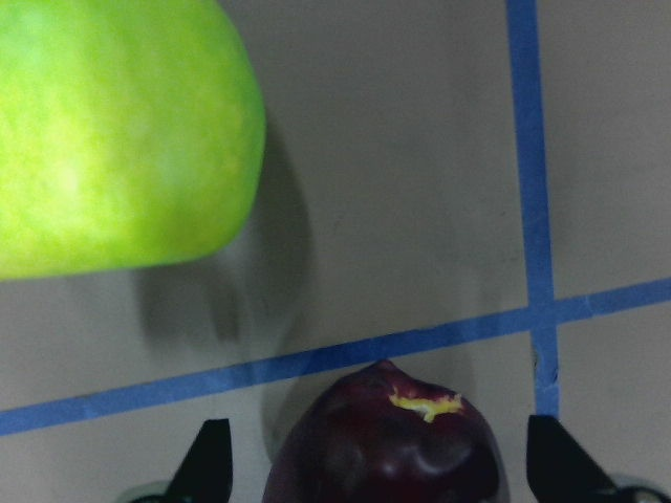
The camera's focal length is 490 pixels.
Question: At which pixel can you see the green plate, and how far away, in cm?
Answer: No green plate in view, so I can't say.

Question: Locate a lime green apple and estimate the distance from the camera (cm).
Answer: <115, 126>, 8.9 cm

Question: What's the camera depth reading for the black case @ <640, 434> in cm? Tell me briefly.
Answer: No black case in view, so I can't say.

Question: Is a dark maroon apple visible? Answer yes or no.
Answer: Yes

